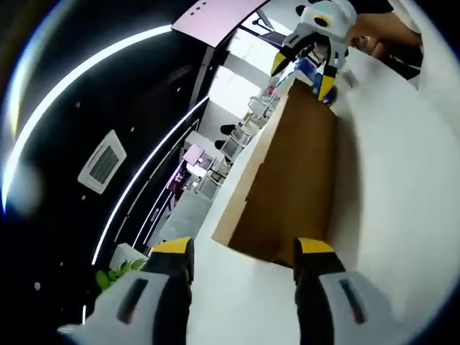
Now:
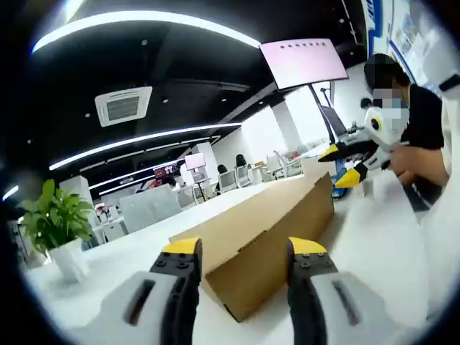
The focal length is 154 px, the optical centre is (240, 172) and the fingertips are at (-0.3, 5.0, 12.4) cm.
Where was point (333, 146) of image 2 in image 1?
[279, 54]
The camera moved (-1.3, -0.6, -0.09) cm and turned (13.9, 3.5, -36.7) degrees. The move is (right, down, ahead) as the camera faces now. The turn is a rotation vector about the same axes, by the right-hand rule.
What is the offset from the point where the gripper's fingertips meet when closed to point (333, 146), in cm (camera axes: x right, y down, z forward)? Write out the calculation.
In image 1: (279, 54)
Lens distortion: too large to triangulate
Depth by eye ~ 27.4 cm
Right of the camera ~ 19.1 cm
Down from the camera ~ -5.5 cm
Offset = (right, down, depth) - fingertips = (19.1, -5.5, 27.4) - (-0.3, 5.0, 12.4) = (19.4, -10.5, 15.0) cm
Between the fingers? no
